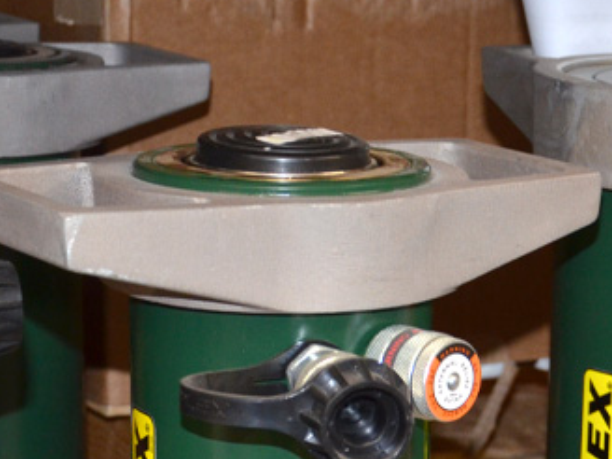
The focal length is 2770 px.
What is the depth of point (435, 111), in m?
1.735
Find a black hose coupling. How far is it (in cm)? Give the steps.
Pixel: (312, 405)
Endpoints: (181, 383), (411, 422)
Apparent span = √((411 − 181)² + (422 − 383)²) = 233 px
Physical span ≈ 9.4 cm
Distance = focal length × physical span / apparent span = 2770 × 9.4 / 233 = 111.8 cm
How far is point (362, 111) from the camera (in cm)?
170.6
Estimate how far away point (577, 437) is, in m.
1.379
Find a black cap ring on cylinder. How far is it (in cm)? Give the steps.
Pixel: (280, 152)
Endpoints: (194, 150), (372, 153)
Apparent span = √((372 − 194)² + (153 − 150)²) = 178 px
Physical span ≈ 7.6 cm
Distance = focal length × physical span / apparent span = 2770 × 7.6 / 178 = 118.3 cm
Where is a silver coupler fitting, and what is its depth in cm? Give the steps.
Pixel: (431, 370)
Endpoints: (379, 331), (474, 402)
Apparent span = √((474 − 379)² + (402 − 331)²) = 119 px
Physical span ≈ 4.9 cm
Distance = focal length × physical span / apparent span = 2770 × 4.9 / 119 = 114.1 cm
